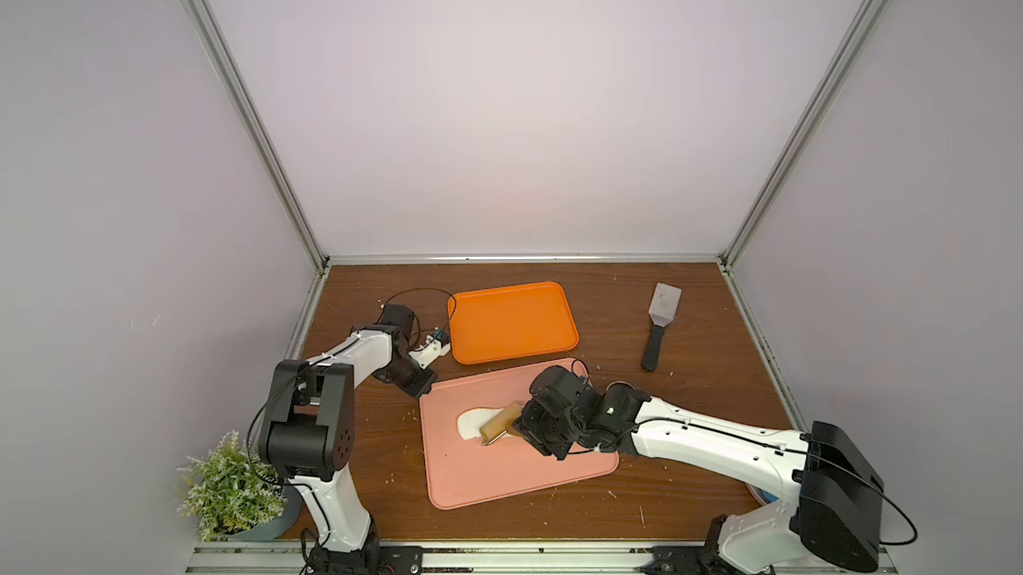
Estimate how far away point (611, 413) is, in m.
0.573
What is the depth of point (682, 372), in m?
1.000
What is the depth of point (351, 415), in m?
0.535
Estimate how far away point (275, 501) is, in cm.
70.1
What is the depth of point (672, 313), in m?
1.121
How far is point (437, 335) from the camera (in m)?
0.912
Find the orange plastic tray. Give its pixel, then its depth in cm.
(515, 322), 112.9 cm
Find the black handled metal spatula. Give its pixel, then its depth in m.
(663, 306), 1.124 m
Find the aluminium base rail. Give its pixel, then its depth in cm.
(449, 572), 75.9 cm
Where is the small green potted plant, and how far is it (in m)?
(234, 491), 0.669 m
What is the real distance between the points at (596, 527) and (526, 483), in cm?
14.6
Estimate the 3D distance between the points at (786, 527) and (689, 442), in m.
0.147
